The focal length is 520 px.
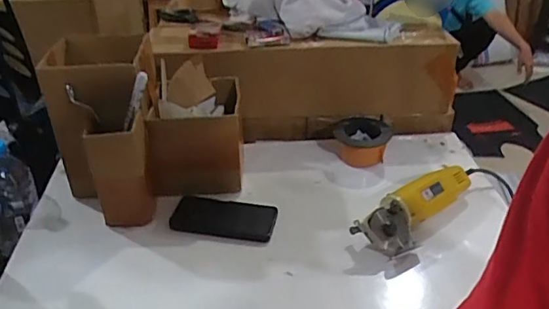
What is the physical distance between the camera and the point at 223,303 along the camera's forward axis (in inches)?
27.84

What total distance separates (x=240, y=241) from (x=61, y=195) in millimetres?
357

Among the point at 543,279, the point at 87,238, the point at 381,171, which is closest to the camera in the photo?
the point at 543,279

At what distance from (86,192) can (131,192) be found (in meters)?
0.103

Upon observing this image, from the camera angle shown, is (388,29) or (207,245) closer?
(207,245)

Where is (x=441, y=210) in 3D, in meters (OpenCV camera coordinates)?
(0.266, 0.089, 0.822)

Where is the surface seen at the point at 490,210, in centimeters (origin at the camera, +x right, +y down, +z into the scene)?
(35.6, 9.2, 85.1)

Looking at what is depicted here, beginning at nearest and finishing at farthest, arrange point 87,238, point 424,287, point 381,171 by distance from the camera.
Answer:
1. point 424,287
2. point 87,238
3. point 381,171

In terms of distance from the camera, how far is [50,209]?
874 millimetres

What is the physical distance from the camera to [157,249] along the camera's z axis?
790 mm

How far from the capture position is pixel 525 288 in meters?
0.331

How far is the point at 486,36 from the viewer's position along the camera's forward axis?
8.841ft

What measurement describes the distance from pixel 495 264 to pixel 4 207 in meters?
0.831

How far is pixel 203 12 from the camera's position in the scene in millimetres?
1138

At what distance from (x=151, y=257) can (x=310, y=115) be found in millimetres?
417

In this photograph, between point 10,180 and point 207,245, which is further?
point 10,180

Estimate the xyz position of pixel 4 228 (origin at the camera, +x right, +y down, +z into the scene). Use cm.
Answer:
(-48.3, 13.3, 92.5)

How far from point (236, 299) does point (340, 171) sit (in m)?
0.346

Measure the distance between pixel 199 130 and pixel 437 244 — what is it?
41.0 centimetres

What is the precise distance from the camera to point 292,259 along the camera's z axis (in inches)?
30.08

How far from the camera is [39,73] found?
0.807 meters

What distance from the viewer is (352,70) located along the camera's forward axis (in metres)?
1.001
